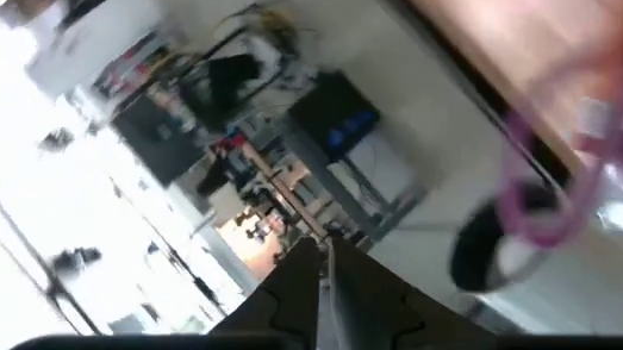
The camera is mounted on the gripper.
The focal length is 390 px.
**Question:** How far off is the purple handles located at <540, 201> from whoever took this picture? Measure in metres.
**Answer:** 0.33

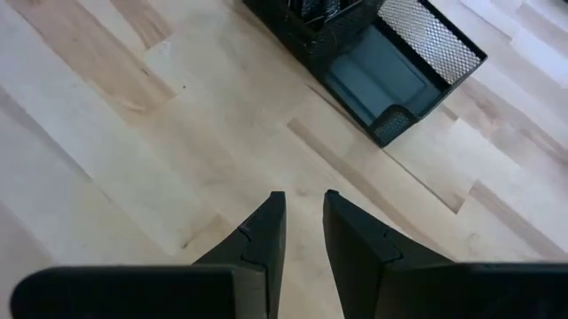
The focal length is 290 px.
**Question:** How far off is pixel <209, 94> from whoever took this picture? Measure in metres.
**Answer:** 0.24

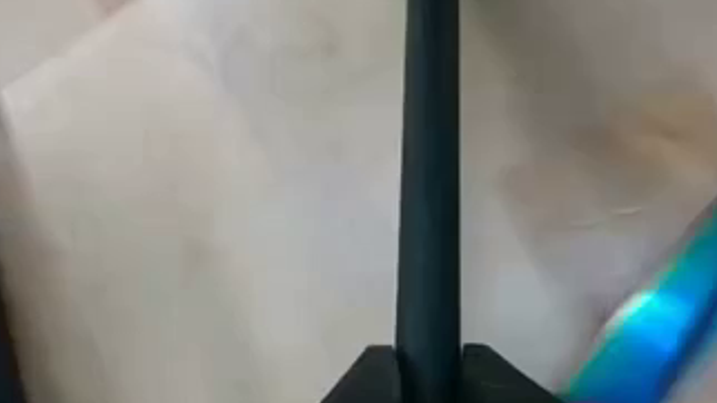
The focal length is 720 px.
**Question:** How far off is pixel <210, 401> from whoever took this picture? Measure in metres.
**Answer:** 0.14

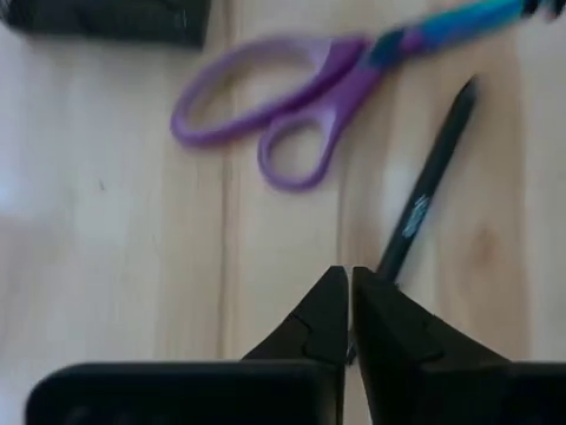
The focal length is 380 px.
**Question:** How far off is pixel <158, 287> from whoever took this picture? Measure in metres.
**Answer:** 0.19

